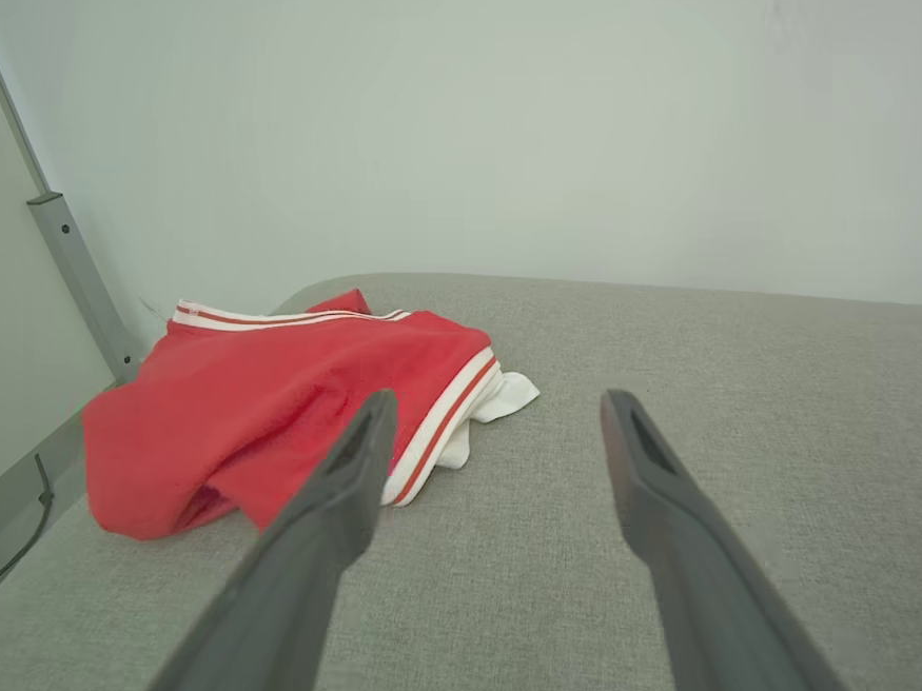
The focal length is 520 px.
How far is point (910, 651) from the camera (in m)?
0.20
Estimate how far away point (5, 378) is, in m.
0.63
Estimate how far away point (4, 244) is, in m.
0.61
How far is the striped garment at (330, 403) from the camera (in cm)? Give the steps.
Real size ≈ 23.7 cm
Edge pixels: (84, 430), (530, 382)
Size in the image = √((530 − 84)² + (430 − 382)²) = 449 px
Distance from the camera = focal length × real size / size in the image = 520 × 23.7 / 449 = 27.4 cm
